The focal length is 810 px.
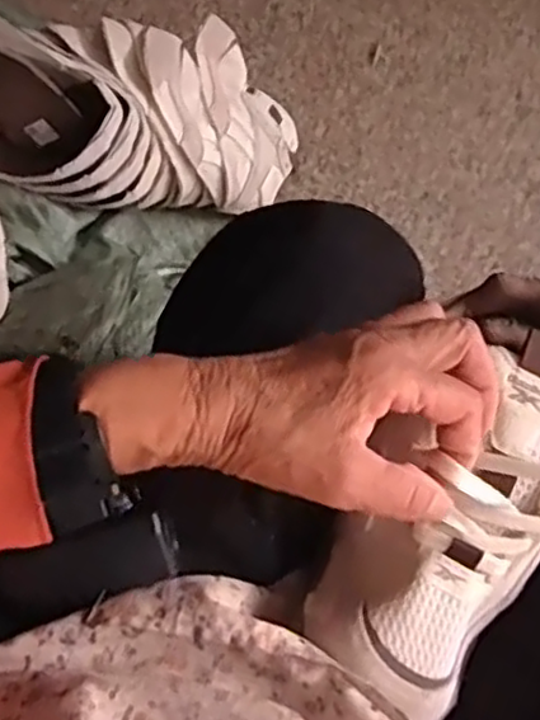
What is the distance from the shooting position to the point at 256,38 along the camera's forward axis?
39.23 inches

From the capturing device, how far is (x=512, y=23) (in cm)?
101.1

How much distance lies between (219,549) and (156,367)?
0.358ft

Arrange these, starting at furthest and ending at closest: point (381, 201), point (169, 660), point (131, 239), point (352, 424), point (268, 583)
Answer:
point (381, 201) > point (131, 239) > point (268, 583) > point (169, 660) > point (352, 424)

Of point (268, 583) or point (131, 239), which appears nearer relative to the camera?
point (268, 583)

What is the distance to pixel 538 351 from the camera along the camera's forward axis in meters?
0.391

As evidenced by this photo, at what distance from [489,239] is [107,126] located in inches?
17.75

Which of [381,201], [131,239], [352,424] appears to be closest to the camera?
[352,424]

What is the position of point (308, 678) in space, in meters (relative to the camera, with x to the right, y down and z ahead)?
(0.016, 0.134, 0.368)

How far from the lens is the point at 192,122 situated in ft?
2.501

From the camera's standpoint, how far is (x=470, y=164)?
0.938 meters

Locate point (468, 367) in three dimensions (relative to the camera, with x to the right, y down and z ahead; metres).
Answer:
(0.087, 0.002, 0.361)

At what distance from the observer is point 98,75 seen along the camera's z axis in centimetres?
69.8

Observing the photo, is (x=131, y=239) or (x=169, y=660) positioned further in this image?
(x=131, y=239)

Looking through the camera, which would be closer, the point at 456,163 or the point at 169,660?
the point at 169,660

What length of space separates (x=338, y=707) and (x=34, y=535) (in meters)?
0.150

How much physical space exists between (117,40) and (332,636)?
1.895 ft

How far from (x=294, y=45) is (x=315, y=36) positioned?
0.032 meters

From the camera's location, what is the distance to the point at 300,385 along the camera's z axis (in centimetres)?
32.8

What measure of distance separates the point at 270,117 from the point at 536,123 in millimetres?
351

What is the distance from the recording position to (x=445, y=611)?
37.5 centimetres

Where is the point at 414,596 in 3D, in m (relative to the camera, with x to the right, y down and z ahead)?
(0.064, 0.102, 0.375)

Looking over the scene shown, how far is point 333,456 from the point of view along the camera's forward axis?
0.317 m
